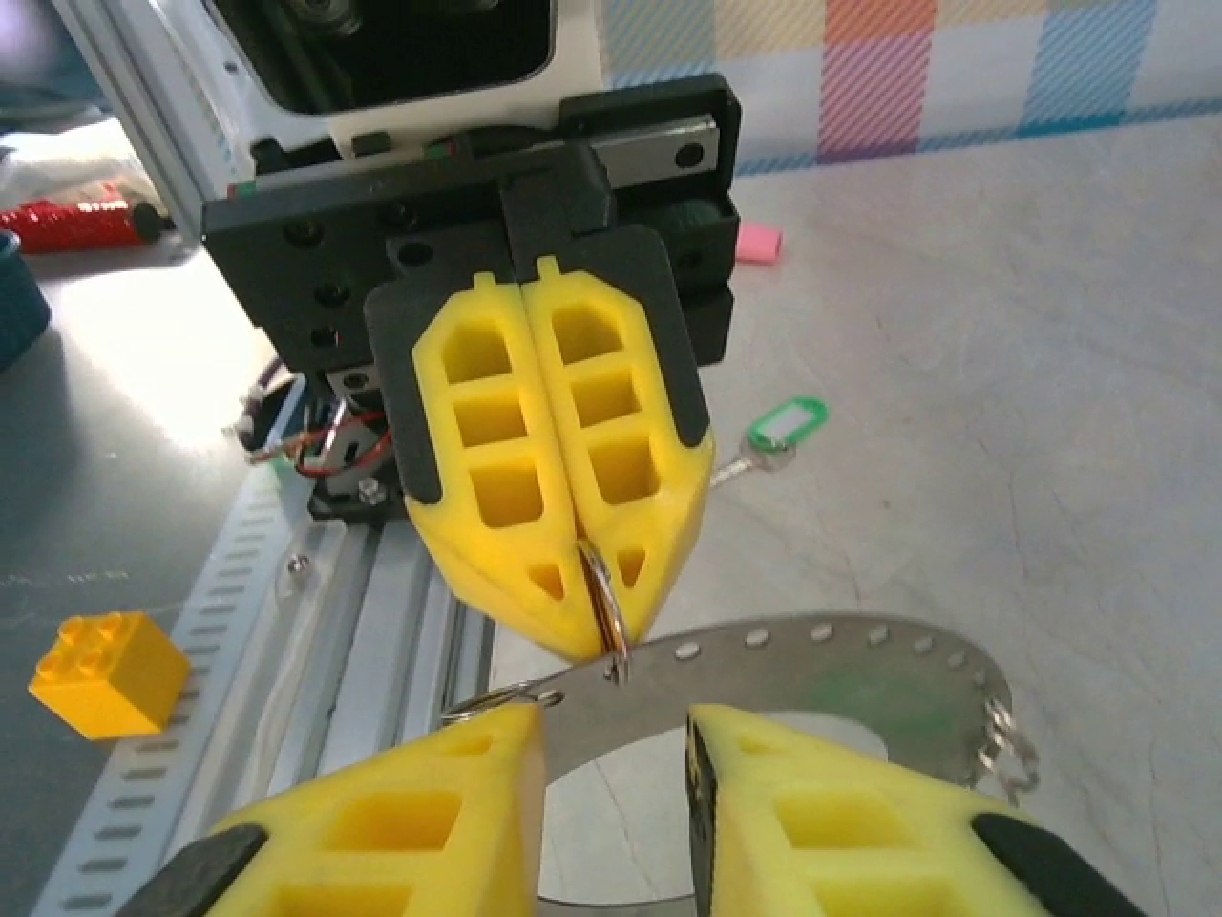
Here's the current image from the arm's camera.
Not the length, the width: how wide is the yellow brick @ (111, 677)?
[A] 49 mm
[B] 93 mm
A
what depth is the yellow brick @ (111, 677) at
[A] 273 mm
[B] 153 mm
A
